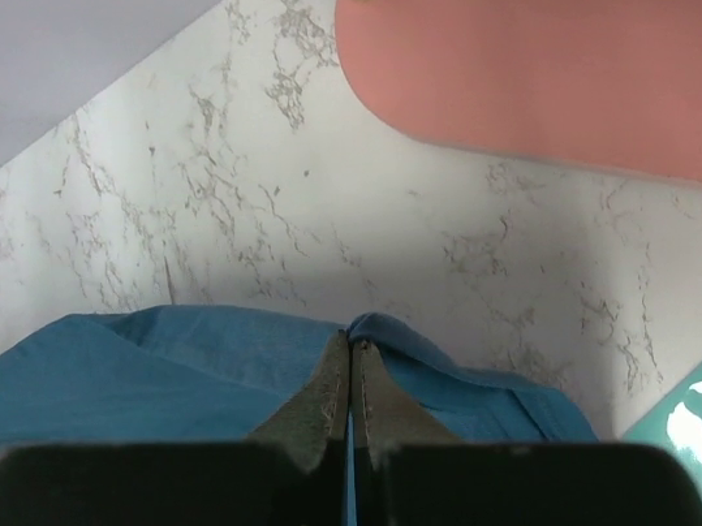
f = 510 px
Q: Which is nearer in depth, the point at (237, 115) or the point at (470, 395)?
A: point at (470, 395)
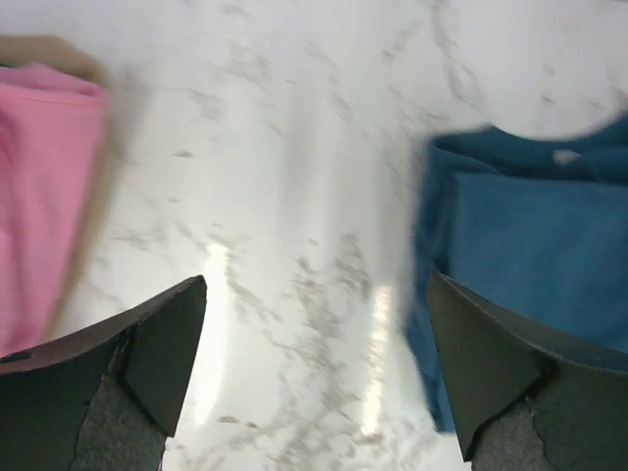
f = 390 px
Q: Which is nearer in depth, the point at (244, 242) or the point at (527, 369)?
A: point at (527, 369)
